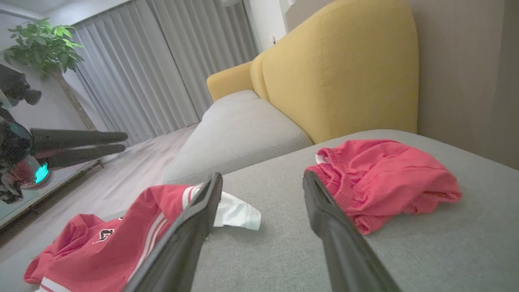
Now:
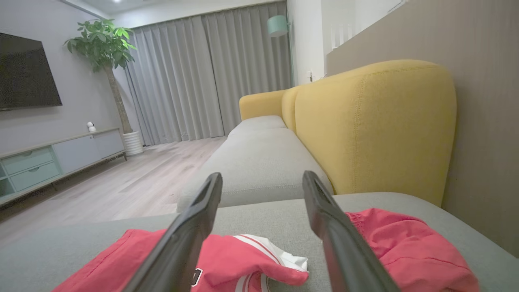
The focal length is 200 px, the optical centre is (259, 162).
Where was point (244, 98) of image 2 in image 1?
[211, 78]
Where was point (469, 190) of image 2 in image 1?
[440, 114]
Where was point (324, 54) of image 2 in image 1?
[283, 13]
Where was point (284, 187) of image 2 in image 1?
[264, 151]
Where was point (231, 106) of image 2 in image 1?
[200, 89]
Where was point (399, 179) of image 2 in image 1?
[373, 118]
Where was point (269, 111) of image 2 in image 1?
[240, 87]
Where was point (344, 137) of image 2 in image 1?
[314, 87]
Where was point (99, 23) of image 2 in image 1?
[33, 26]
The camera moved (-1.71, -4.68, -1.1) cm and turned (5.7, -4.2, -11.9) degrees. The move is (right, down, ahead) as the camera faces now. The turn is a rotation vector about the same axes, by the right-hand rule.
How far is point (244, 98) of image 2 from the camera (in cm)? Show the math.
Same point in image 1: (211, 78)
Lens distortion: small
With the camera's turn undone = (211, 78) rotated by (-5.7, 4.2, 11.9) degrees = (243, 95)
Shift in y = 95 − 98 = -3 px, too small to triangulate
Depth by eye ≈ 293.6 cm
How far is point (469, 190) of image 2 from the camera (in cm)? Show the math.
Same point in image 1: (440, 114)
Lens distortion: too large to triangulate
Depth by eye ≈ 52.9 cm
